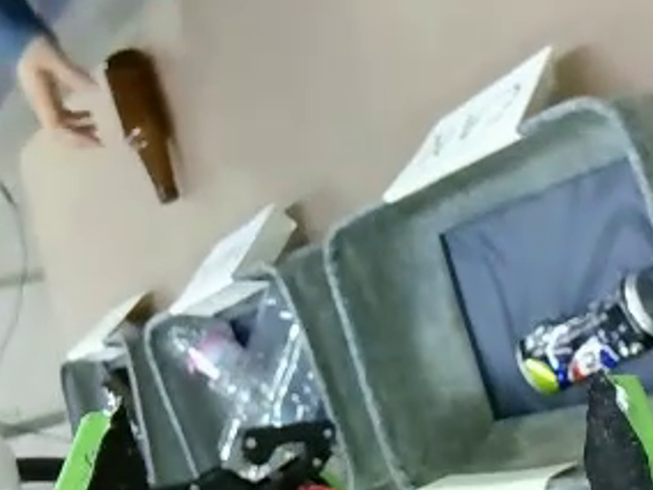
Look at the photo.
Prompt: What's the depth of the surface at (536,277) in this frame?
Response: It's roughly 62.0 centimeters from the lens.

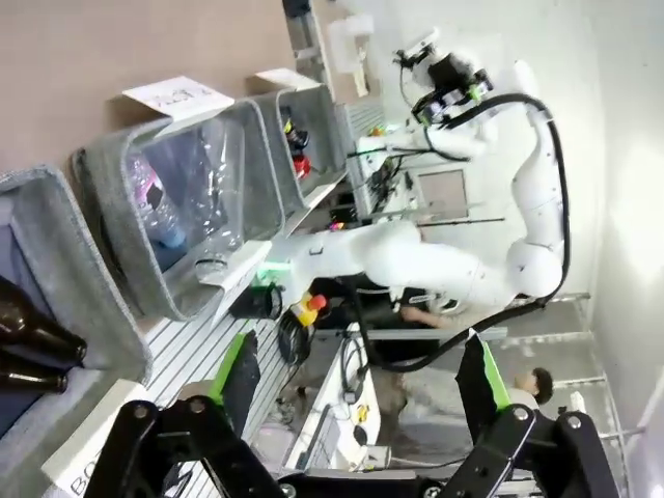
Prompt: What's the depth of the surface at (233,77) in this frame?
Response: It's roughly 64.7 centimeters from the lens.

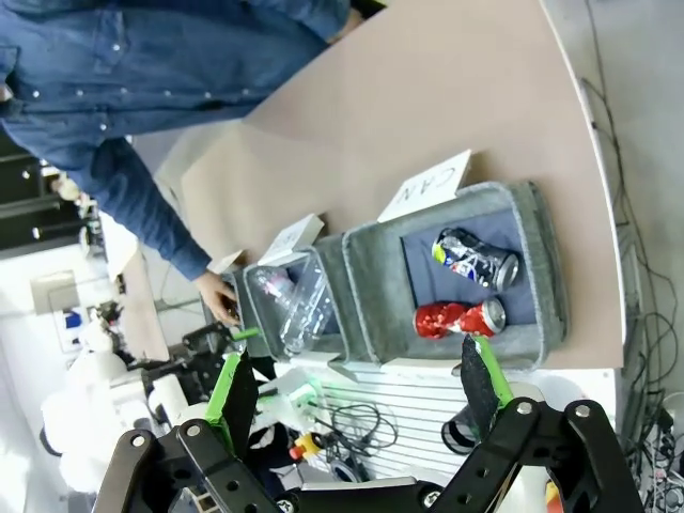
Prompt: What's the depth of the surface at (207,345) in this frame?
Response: It's roughly 48.7 centimeters from the lens.

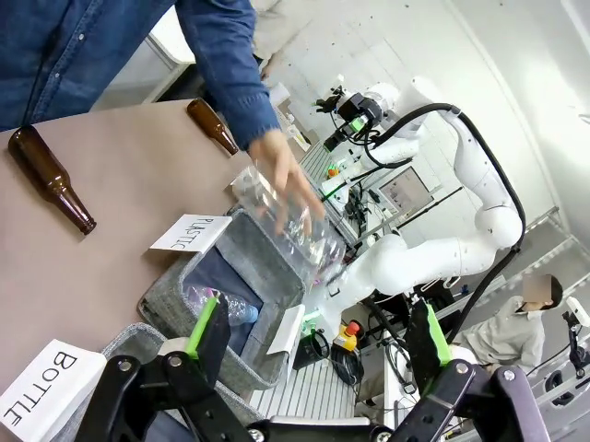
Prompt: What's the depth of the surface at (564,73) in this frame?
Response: It's roughly 160.6 centimeters from the lens.

